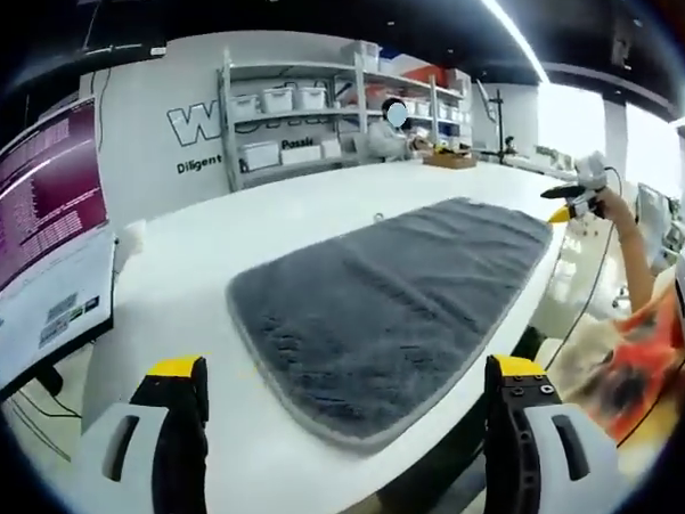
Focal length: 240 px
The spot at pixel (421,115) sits 3061 millimetres from the camera.
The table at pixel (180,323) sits 278 millimetres from the camera.
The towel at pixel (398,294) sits 302 millimetres from the camera.
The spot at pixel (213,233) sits 585 millimetres from the camera.
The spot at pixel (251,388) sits 197 millimetres from the camera.
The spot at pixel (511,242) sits 404 millimetres from the camera.
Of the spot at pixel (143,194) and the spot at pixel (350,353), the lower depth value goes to the spot at pixel (350,353).
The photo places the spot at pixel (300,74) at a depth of 2258 millimetres.
